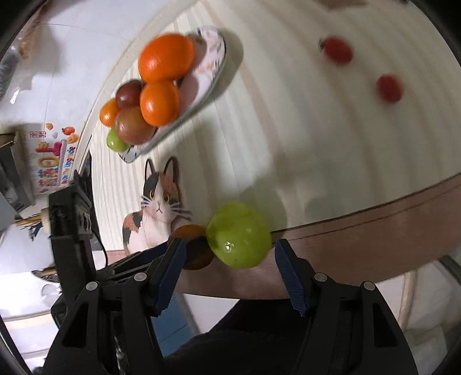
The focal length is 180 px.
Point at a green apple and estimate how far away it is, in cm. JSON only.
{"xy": [237, 232], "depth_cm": 14.5}
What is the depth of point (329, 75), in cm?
12.5
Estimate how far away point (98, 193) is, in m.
0.479
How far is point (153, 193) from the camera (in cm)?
28.0
